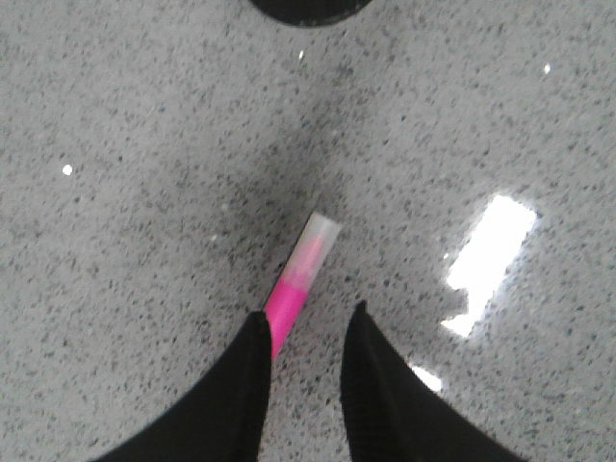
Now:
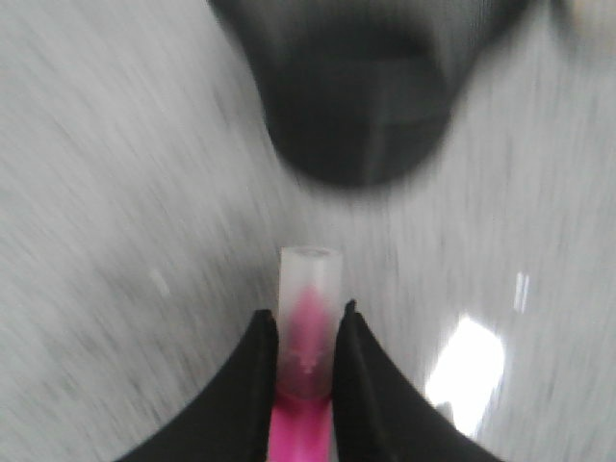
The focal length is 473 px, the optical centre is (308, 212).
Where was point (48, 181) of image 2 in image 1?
[38, 22]
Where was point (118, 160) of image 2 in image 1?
out of view
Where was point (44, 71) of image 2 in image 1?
out of view
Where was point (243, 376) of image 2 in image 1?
on the gripper
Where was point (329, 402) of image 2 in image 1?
on the gripper
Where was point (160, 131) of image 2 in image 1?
out of view
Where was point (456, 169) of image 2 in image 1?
out of view
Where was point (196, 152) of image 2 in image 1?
out of view
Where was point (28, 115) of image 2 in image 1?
out of view
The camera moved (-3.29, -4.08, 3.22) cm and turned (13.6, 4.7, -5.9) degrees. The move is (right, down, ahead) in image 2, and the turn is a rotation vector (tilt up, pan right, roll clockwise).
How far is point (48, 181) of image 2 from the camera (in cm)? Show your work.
Match in image 1: (38, 22)
Lens distortion: small
Without the rotation = (38, 22) rotated by (-13.6, -4.7, 5.9) degrees = (21, 110)
Disparity in y = 110 - 181 = -71 px
Pixels from centre = 110 - 212 = -102 px
Depth = (focal length × move down - pixels from centre × move ahead) / disparity = (473 × (-4.08) - (-102) × 3.22) / (-71) = (-1929.84 - (-328.44)) / (-71) = -1601.4 / (-71) = 22.6 cm
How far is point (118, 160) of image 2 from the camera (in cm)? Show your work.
Match in image 1: out of view, so can't triangulate
Depth ≈ 23.4 cm
